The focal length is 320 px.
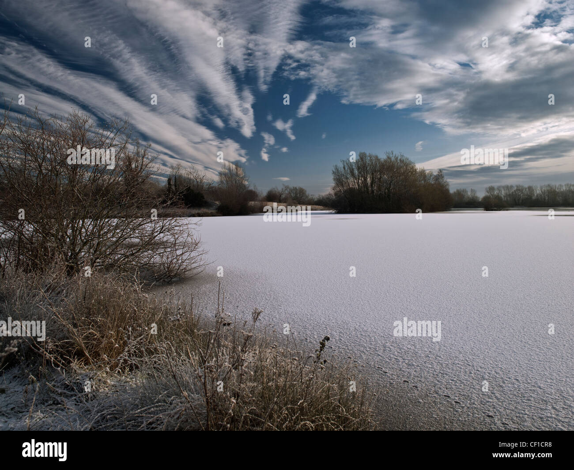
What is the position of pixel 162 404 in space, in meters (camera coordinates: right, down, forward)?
(-0.81, 1.10, 2.08)

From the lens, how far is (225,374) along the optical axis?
2.21 metres

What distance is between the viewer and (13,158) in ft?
15.5

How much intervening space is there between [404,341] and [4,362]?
3.89 meters

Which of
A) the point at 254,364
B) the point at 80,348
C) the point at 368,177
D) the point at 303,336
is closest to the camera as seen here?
the point at 254,364

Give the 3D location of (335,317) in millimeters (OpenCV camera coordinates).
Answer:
(652, 1107, 4324)

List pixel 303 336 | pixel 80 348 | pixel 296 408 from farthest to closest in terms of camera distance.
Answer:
1. pixel 303 336
2. pixel 80 348
3. pixel 296 408

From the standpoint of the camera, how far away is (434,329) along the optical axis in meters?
3.83

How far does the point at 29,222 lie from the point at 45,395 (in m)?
3.44

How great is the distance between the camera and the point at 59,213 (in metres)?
4.85

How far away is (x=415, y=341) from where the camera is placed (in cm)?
351

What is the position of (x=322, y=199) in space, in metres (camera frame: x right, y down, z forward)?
(6.27, -6.16, 55.94)

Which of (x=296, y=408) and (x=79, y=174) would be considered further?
(x=79, y=174)

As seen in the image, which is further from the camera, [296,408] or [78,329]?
[78,329]

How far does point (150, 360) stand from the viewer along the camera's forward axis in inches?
105

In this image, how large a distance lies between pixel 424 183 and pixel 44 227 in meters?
46.6

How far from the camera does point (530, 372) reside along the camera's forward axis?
2779 mm

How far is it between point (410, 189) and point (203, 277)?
41.6 meters

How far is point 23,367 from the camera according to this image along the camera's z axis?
2795mm

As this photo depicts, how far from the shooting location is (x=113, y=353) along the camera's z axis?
293cm

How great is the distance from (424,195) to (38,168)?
44.9 metres

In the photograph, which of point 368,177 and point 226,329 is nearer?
point 226,329

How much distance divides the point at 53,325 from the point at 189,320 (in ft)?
4.19
